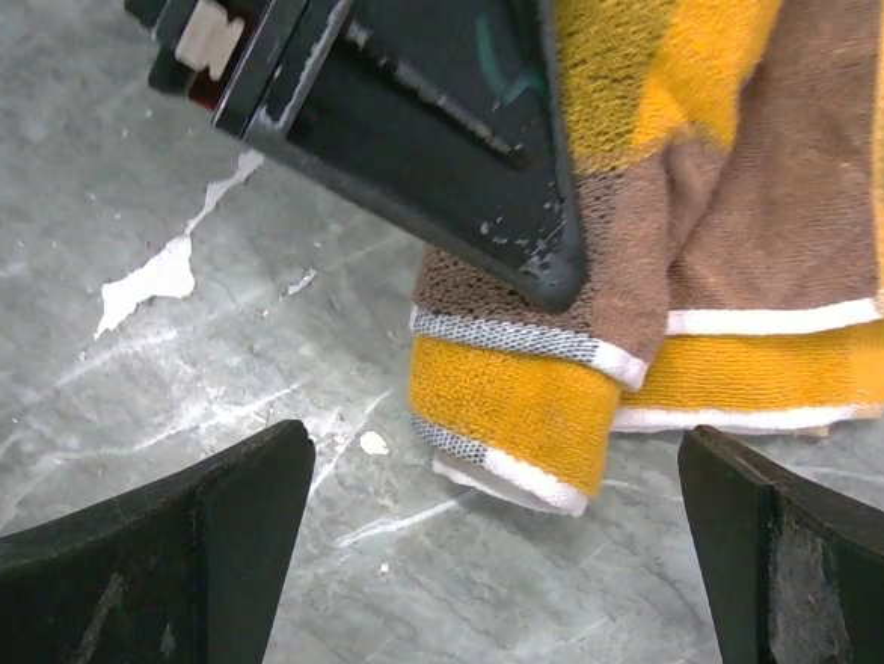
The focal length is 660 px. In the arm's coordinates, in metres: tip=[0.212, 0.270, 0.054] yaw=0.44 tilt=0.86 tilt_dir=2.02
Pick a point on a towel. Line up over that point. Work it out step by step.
Towel: pixel (753, 109)
Spot straight below the gripper: (495, 435)
Error right in the image ~ 0.069 m
Error up in the image ~ 0.086 m
Image right, in the arm's axes = (cos(yaw), sin(yaw)) = (cos(0.44), sin(0.44)) = (0.905, 0.426)
Image up, in the arm's axes = (-sin(yaw), cos(yaw)) = (-0.426, 0.905)
Move = error right * image right + error up * image up = 0.069 * (0.905, 0.426) + 0.086 * (-0.426, 0.905) = (0.026, 0.107) m
Target = tip + move = (0.212, 0.270) + (0.026, 0.107) = (0.238, 0.377) m
Length of the move = sqrt(0.026**2 + 0.107**2) = 0.110 m
Lined up before moving (within 0.02 m)? 0.110 >= 0.02, so no
